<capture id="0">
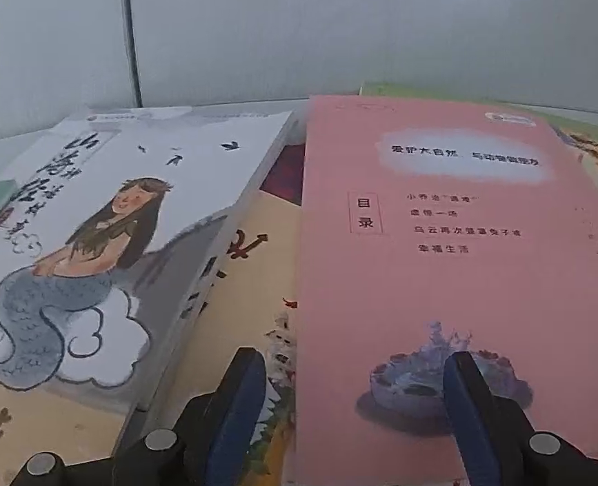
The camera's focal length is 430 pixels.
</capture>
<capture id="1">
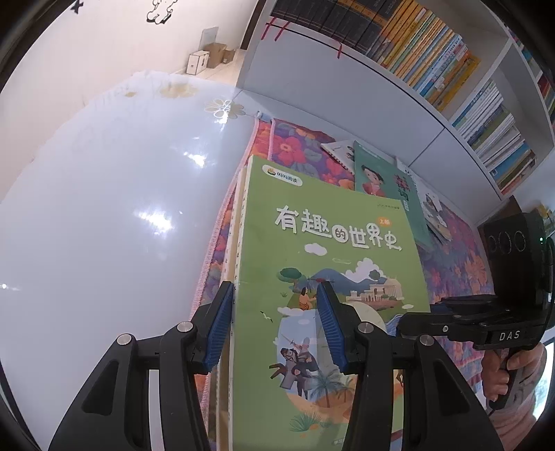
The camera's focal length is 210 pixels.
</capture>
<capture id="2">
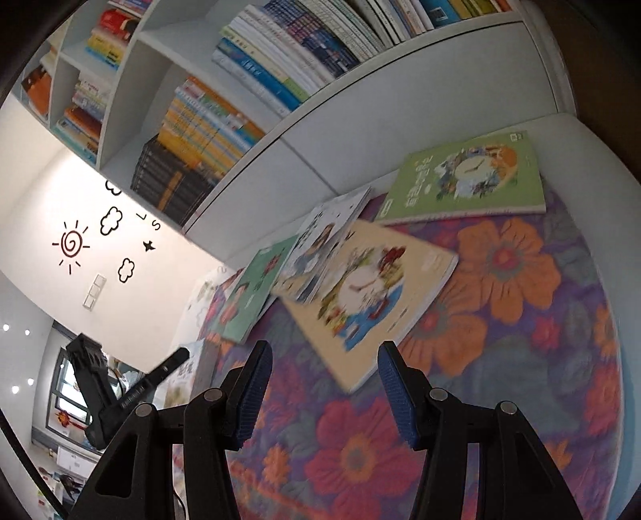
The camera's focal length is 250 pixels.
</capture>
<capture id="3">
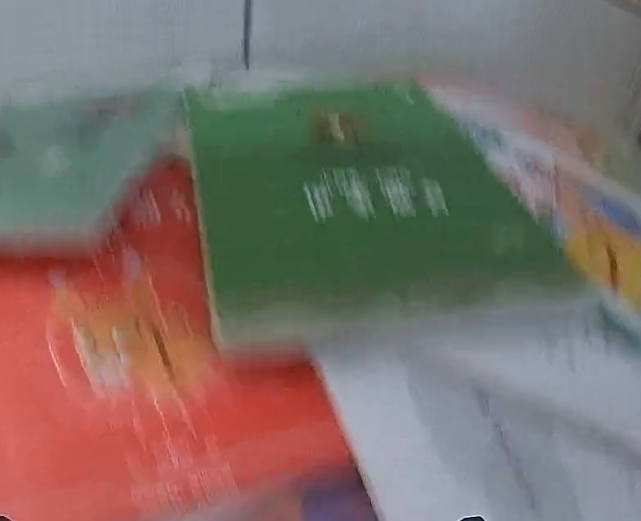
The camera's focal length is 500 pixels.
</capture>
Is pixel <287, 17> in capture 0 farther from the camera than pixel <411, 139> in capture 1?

No.

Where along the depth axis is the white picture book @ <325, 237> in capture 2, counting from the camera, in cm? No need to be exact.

38

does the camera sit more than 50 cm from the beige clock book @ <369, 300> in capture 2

No.

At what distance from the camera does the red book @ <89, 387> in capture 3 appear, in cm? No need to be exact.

16

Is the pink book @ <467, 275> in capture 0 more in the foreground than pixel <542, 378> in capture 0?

No.

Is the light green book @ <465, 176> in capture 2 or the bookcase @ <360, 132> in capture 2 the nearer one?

light green book

